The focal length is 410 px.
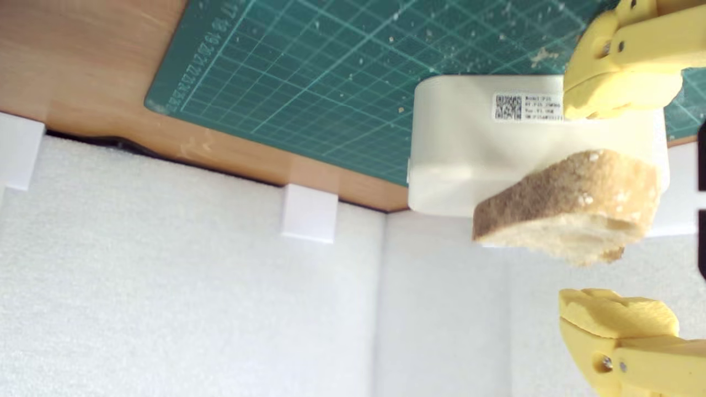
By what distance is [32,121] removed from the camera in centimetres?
38.8

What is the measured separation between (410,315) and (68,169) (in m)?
0.414

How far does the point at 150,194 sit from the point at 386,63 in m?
0.316

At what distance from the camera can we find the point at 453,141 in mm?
229

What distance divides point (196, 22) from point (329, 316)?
40.3 cm

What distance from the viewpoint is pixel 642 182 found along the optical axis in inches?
6.81

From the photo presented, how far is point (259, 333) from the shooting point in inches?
19.02

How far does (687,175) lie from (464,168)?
19.8cm

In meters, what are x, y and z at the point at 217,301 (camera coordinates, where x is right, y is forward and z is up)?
(-0.138, 0.463, -0.105)

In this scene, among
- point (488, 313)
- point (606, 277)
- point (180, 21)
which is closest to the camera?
point (180, 21)

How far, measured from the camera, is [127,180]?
430mm

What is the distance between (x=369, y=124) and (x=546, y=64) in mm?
130

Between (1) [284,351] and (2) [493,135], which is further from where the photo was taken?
(1) [284,351]

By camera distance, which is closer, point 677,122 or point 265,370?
point 677,122

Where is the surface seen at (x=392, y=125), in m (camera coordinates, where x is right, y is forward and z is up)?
(0.038, 0.310, 0.062)

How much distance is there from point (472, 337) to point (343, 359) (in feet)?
0.578

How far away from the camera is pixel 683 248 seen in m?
0.302

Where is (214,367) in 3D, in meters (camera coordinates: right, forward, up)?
(-0.138, 0.452, -0.174)

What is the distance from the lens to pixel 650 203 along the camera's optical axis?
0.581 ft

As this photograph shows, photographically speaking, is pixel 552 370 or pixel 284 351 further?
pixel 284 351

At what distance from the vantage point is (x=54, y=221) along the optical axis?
395mm

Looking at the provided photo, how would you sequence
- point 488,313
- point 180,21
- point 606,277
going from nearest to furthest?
point 180,21 → point 606,277 → point 488,313

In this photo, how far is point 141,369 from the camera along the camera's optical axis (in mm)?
416
